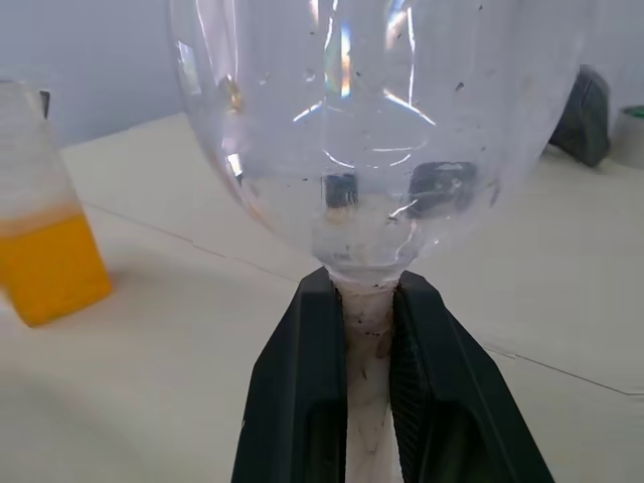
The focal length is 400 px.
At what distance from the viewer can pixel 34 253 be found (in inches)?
9.07

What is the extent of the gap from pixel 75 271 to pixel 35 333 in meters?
0.043

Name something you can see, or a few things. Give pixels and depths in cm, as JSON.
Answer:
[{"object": "drink", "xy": [49, 267], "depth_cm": 23.8}]

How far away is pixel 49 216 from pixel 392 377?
0.236 meters

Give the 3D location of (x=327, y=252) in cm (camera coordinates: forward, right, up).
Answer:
(7.0, 0.1, -0.2)

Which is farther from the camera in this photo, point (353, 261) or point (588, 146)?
point (588, 146)

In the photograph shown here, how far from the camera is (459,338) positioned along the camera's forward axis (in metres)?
0.068

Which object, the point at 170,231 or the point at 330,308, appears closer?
the point at 330,308

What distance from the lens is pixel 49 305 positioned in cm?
24.4

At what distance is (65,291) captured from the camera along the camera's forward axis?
248mm

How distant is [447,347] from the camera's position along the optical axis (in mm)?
66

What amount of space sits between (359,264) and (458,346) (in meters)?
0.022

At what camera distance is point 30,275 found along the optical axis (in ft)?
0.761

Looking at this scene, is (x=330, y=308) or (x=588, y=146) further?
(x=588, y=146)

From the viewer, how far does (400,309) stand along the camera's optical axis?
0.074m

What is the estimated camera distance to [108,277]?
0.867ft

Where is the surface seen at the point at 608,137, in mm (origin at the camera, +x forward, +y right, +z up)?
(354, 257, 93)

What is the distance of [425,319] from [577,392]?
0.488 ft
